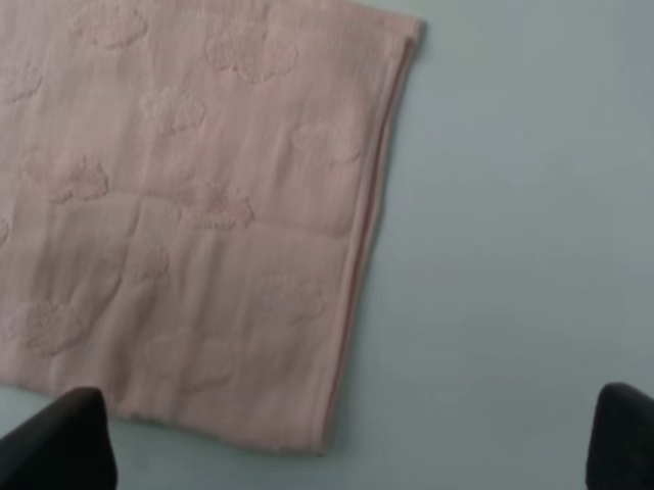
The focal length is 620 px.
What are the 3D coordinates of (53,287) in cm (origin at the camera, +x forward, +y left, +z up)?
(35.6, 15.7, -2.2)

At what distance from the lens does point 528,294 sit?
346mm

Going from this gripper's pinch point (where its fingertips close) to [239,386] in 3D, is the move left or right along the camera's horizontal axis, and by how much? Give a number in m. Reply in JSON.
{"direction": "left", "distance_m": 0.053}

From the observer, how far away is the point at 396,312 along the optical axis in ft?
1.143

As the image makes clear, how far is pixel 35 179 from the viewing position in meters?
0.361

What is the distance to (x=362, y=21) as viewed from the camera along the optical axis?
1.176ft

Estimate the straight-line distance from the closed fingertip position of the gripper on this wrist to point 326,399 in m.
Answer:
0.222

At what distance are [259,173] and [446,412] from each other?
0.554ft

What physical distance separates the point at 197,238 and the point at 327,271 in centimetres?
7.6

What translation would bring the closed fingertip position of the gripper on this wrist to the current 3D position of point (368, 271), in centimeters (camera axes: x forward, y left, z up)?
(23.0, -1.9, 1.7)

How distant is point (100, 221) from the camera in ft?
1.173

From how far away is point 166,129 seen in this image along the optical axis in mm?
359

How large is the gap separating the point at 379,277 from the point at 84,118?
0.632 ft

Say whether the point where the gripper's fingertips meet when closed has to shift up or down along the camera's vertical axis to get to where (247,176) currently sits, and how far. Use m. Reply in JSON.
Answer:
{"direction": "up", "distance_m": 0.071}

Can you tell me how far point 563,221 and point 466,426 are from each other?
12.5 centimetres

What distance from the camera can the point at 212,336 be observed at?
0.351 meters

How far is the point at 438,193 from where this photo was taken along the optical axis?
1.150 ft

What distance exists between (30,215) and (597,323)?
32.4 cm

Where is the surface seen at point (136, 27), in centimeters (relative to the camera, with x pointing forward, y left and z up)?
(36.4, 11.2, 12.8)

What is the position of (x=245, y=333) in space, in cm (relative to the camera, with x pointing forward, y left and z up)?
(35.0, 4.7, -4.8)

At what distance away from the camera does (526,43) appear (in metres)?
0.353
